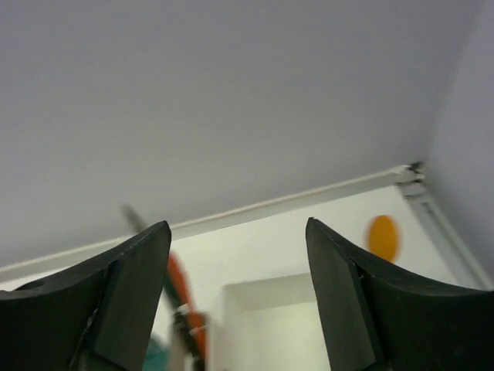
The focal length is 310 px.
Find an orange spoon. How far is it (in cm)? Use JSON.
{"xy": [384, 237], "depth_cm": 44.3}
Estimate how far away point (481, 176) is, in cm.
43.5
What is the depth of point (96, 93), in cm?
34.6
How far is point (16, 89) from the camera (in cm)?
33.0
